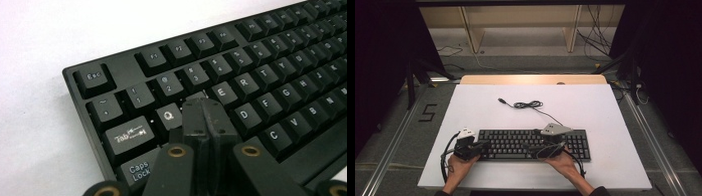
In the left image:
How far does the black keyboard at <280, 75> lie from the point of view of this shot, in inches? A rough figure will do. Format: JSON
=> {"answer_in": 6}
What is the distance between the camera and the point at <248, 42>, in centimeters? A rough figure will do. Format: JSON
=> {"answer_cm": 16}
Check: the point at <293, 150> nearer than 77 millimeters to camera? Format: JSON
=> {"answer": false}
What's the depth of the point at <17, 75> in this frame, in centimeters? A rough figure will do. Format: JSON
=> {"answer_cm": 14}
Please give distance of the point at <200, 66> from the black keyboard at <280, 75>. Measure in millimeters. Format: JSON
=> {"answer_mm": 60}
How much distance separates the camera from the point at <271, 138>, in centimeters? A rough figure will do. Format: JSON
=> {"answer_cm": 12}
